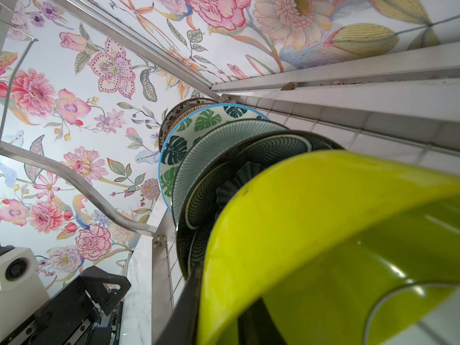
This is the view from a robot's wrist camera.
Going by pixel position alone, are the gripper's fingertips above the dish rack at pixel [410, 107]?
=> no
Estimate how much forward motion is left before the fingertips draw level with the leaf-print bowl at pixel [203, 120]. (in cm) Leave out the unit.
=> 9.8
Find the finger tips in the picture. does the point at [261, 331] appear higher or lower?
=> lower
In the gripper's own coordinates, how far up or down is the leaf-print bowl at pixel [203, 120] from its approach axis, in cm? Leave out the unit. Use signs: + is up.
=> 4.7
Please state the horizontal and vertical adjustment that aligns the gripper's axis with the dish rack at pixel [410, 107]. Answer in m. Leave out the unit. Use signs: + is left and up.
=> [-0.143, 0.060]
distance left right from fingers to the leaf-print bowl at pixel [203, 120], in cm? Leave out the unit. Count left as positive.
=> 1.5
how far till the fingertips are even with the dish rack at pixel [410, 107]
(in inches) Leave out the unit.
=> 3.4
